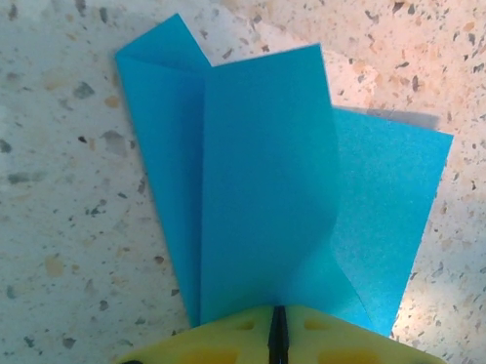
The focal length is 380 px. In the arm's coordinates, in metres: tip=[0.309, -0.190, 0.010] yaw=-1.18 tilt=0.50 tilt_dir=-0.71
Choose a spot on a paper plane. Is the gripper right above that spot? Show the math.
Paper plane: at (264, 194)
Going straight down, the gripper lands at: (275, 319)
Gap right in the image ≈ -0.005 m
Gap up in the image ≈ 0.033 m
Image right, in the arm's axes = (cos(yaw), sin(yaw)) = (cos(-1.18), sin(-1.18)) = (0.381, -0.925)
Image up, in the arm's axes = (-sin(yaw), cos(yaw)) = (0.925, 0.381)
Move = gap right * image right + gap up * image up = -0.005 * (0.381, -0.925) + 0.033 * (0.925, 0.381) = (0.029, 0.017) m
Goal = tip + move = (0.309, -0.190) + (0.029, 0.017) = (0.338, -0.173) m
Distance to move = sqrt(0.029^2 + 0.017^2) = 0.034 m
Lined up (within 0.02 m)? 0.034 >= 0.02, so no
